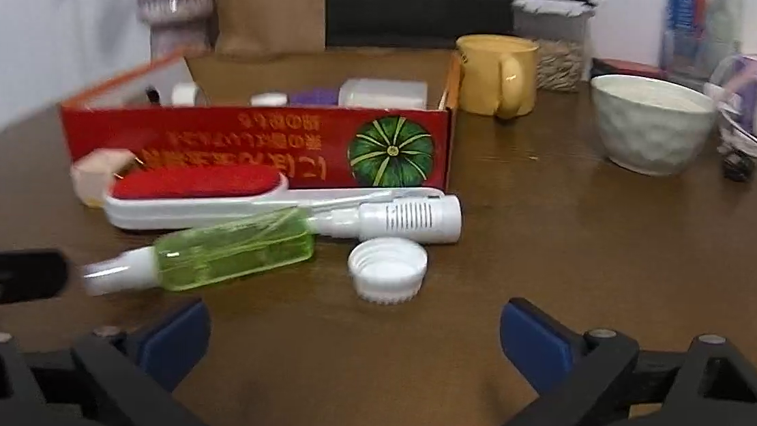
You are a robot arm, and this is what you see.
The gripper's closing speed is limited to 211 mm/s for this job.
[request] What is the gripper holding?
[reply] The gripper isn't holding anything; its jaws are open and empty.
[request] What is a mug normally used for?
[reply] A mug is normally used for drinking hot drinks such as coffee or tea.
[request] How broad is the white cap @ (388, 269)?
[reply] about 1.6 in
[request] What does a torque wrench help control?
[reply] A torque wrench helps control how tightly a bolt or nut is fastened.
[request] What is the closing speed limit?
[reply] The gripper's closing speed is limited to 211 mm/s.
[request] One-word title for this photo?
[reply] Tabletop
